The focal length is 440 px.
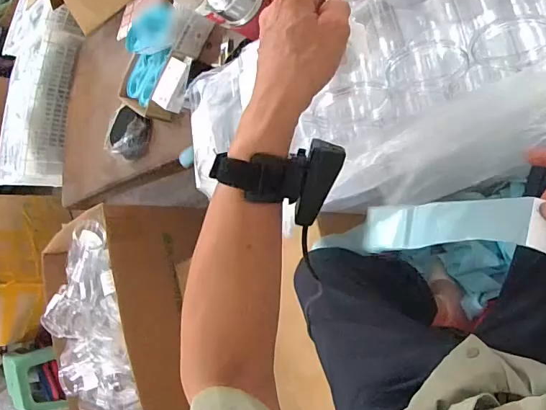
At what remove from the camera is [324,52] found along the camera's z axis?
32.7 centimetres

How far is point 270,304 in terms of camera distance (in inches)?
14.41

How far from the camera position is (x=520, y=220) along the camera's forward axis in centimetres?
35.9

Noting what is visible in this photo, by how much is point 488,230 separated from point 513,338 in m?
0.20

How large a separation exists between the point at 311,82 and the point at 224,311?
0.597 feet

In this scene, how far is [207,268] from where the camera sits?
0.34 meters

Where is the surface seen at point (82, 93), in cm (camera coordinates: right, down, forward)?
(-67.4, -38.2, 138.0)

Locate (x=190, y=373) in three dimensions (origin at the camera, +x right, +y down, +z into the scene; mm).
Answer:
(-76, 133, 349)

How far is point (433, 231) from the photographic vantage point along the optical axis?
17.22 inches

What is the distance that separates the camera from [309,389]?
0.94 meters

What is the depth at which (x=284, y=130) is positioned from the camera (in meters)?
0.34

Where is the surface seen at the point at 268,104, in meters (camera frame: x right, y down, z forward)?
(-0.007, -0.074, 0.327)

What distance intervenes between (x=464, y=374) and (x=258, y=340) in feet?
0.72

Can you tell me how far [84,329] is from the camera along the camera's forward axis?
3.178 feet

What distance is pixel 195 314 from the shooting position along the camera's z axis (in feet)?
1.14
